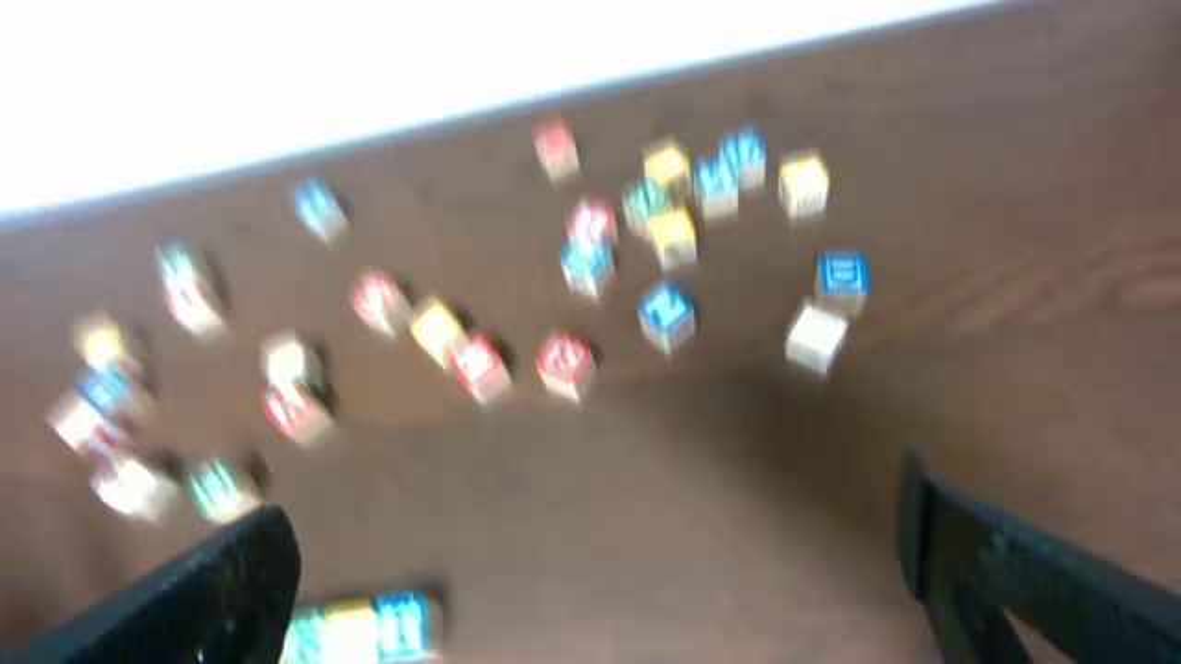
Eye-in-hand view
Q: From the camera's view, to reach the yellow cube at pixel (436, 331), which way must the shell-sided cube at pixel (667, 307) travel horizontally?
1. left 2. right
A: 1
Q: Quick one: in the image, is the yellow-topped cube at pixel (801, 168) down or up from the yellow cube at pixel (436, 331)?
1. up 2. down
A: 1
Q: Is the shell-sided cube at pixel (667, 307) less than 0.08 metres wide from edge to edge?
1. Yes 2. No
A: 1
